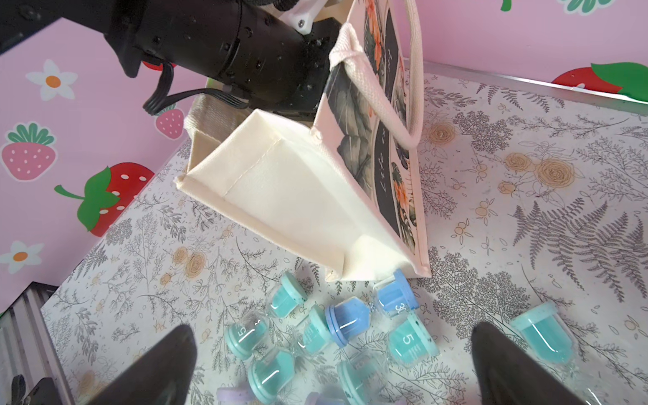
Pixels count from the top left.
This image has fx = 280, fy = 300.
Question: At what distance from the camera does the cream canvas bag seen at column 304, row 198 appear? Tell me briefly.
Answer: Estimated at 24.3 cm.

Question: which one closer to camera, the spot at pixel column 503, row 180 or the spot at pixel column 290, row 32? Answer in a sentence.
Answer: That's the spot at pixel column 290, row 32.

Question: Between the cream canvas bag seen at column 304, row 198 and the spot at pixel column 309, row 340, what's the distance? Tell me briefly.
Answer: About 16.9 cm apart.

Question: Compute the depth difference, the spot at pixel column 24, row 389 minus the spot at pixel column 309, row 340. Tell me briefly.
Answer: About 12.4 cm.

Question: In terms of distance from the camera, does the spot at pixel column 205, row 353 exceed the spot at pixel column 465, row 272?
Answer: Yes

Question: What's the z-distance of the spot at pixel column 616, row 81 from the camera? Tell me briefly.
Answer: 35.7 cm or so.

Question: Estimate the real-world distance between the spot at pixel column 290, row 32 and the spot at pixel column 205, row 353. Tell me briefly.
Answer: 39.7 cm or so.

